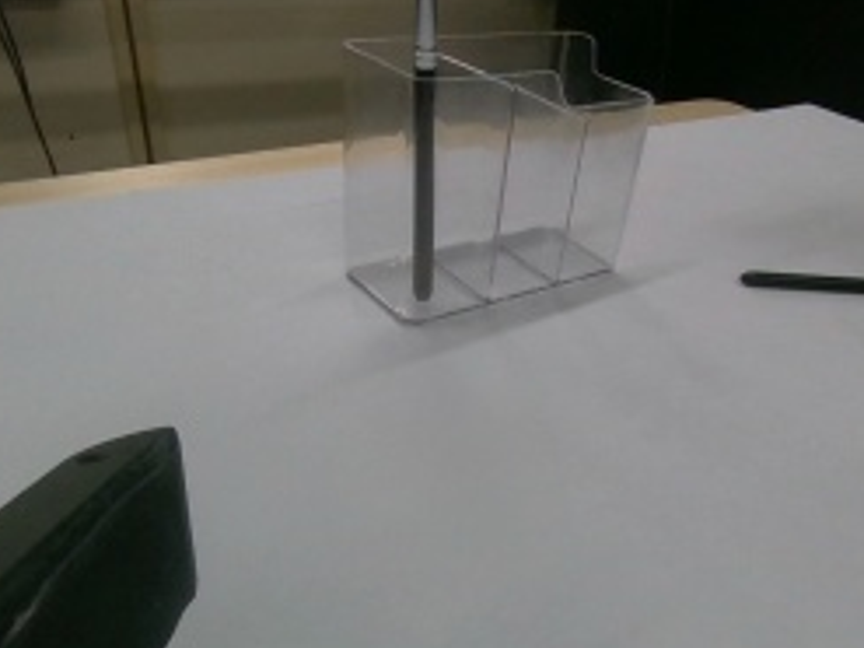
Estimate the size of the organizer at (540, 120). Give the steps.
Real size ≈ 13.2 cm
Edges: (348, 181), (635, 171)
Size in pixels = √((635 − 348)² + (181 − 171)²) = 287 px
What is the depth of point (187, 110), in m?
1.444
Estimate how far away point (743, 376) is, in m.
0.318
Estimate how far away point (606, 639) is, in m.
0.205
